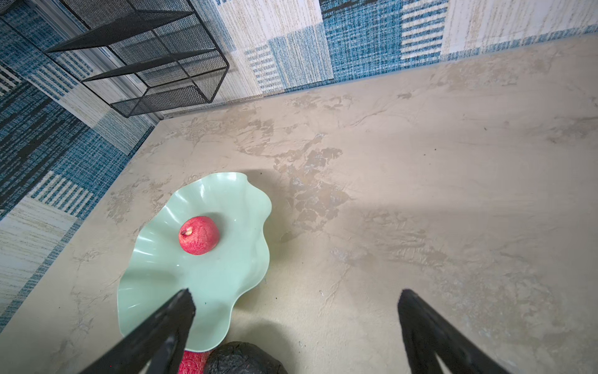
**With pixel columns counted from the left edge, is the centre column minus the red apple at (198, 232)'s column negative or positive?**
Positive.

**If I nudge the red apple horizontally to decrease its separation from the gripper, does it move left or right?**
Right.

